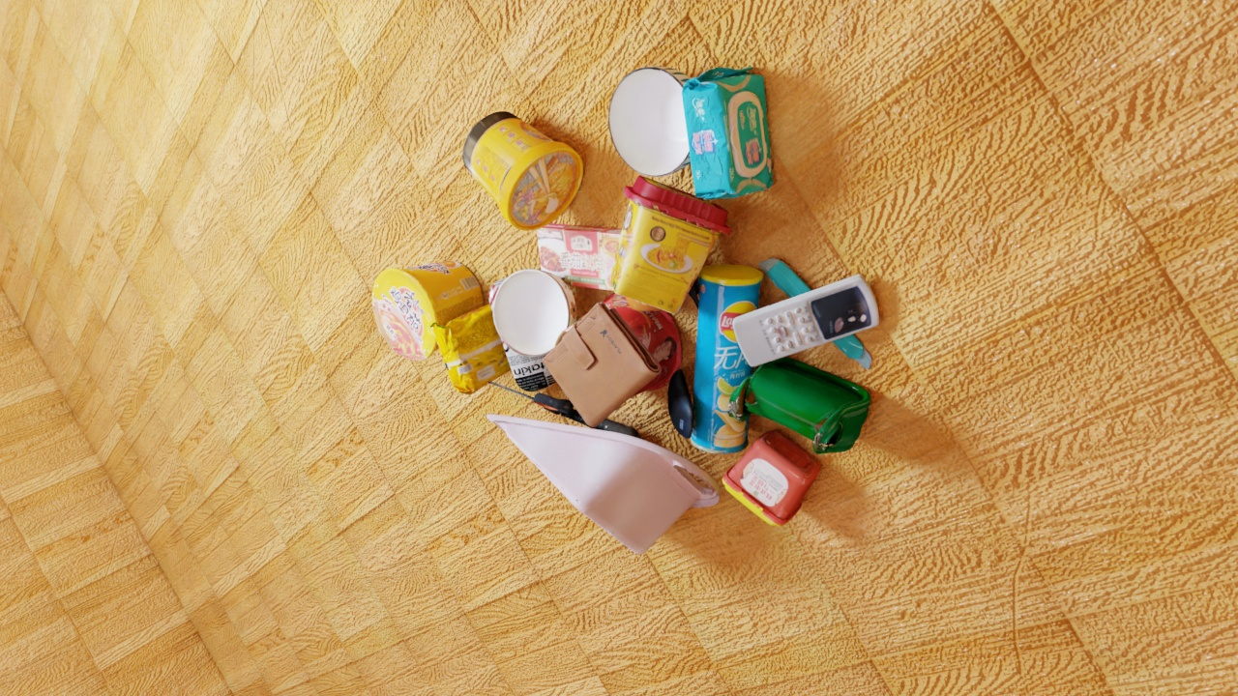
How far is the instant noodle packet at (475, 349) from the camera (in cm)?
124.3
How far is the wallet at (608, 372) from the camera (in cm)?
103.2
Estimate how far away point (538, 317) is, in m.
1.128
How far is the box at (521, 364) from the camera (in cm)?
123.8
